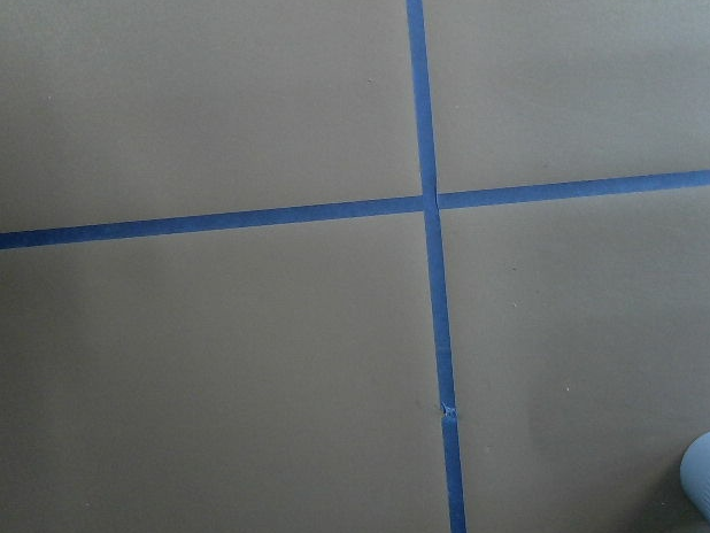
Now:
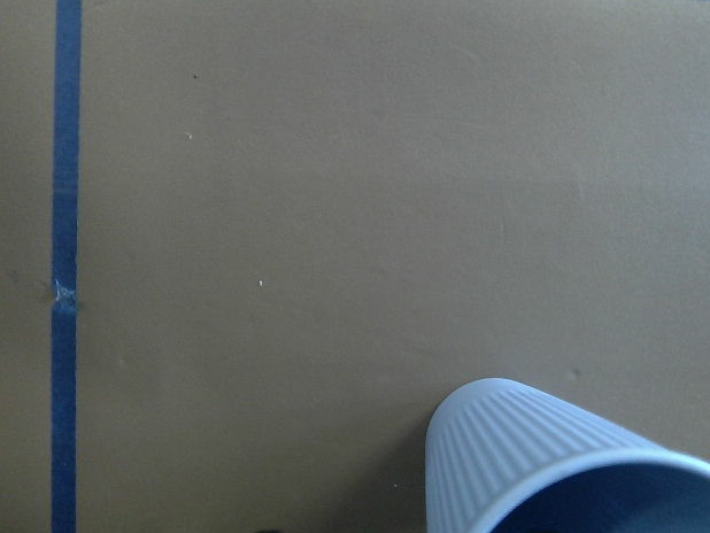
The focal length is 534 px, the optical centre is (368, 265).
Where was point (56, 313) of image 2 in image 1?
[445, 422]
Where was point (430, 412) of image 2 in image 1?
[680, 456]
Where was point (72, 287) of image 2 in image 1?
[453, 406]
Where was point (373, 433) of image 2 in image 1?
[646, 473]
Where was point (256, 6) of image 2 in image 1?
[547, 221]
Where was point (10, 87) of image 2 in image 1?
[404, 290]
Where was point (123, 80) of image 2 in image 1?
[471, 277]
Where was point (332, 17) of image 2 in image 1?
[594, 221]
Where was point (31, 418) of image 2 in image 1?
[436, 489]
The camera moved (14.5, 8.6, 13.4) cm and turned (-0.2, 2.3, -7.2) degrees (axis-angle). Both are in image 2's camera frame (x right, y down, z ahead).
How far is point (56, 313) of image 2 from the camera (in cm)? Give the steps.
In image 1: (445, 422)
Lens distortion: small
Without the rotation = (445, 422) rotated by (0.2, -2.3, 7.2) degrees = (403, 426)
Disparity in x = 403 - 56 = 347 px
Pixels from centre = 403 - 368 = 35 px
Depth = (focal length * move right - pixels from centre * move ahead) / disparity = (534 * 14.5 - 35 * 13.4) / 347 = (7743 - 469) / 347 = 7274 / 347 = 21.0 cm
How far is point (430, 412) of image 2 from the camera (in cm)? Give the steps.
In image 1: (680, 456)
Lens distortion: small
Without the rotation = (680, 456) rotated by (0.2, -2.3, 7.2) degrees = (626, 485)
Disparity in x = 626 - 430 = 196 px
Pixels from centre = 626 - 368 = 258 px
Depth = (focal length * move right - pixels from centre * move ahead) / disparity = (534 * 14.5 - 258 * 13.4) / 196 = (7743 - 3457.2) / 196 = 4285.8 / 196 = 21.9 cm
